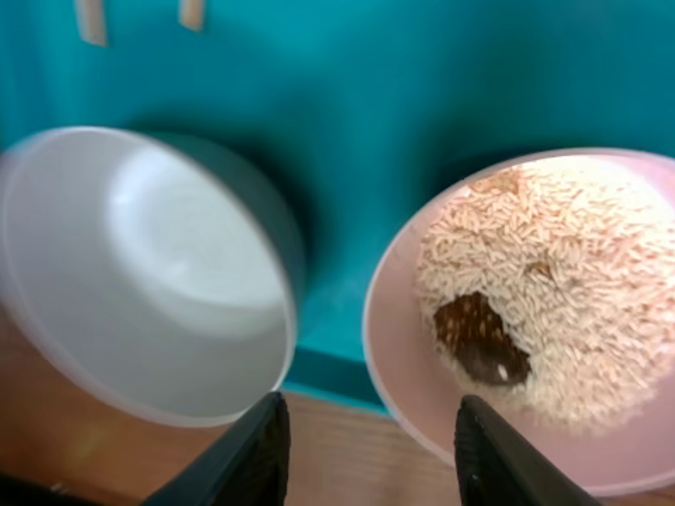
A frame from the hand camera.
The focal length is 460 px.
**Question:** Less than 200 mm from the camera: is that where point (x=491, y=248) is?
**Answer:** yes

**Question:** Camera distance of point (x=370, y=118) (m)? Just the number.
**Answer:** 0.164

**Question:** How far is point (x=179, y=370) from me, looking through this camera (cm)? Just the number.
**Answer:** 20.7

